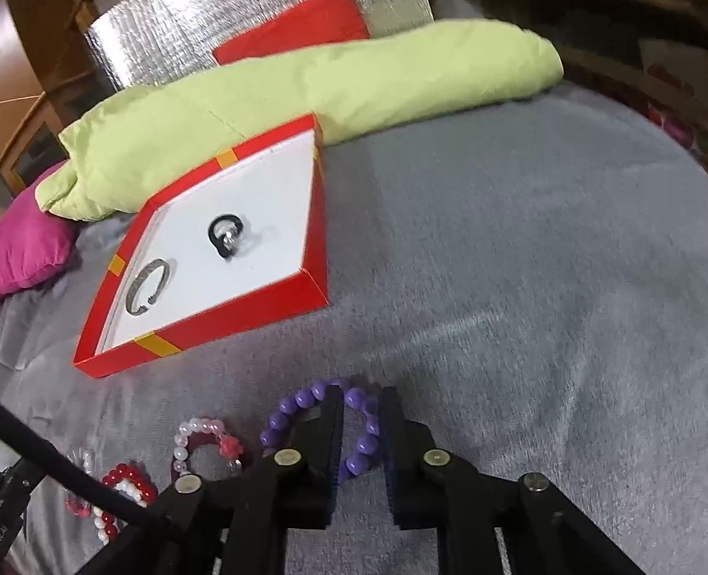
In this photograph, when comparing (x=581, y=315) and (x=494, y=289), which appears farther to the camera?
(x=494, y=289)

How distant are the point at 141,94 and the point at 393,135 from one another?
19.94 inches

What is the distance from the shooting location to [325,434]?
87 mm

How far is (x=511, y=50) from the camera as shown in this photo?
0.270 meters

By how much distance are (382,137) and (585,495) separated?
35.7 centimetres

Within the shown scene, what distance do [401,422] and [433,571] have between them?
0.232 ft

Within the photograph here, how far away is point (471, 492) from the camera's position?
0.198 ft

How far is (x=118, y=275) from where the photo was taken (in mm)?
309

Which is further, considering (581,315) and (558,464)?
(581,315)

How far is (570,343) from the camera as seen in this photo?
12.9cm

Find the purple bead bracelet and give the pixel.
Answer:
(363, 442)

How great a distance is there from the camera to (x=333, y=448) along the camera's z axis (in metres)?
0.082

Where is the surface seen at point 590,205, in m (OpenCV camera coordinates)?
(0.170, -0.062, 0.184)

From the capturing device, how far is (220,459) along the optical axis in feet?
0.466

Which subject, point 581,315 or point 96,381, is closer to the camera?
point 581,315

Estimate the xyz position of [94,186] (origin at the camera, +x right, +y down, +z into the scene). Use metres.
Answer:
(-0.388, -0.161, 0.356)

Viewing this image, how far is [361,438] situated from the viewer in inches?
4.99

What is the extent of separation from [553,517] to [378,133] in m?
0.374
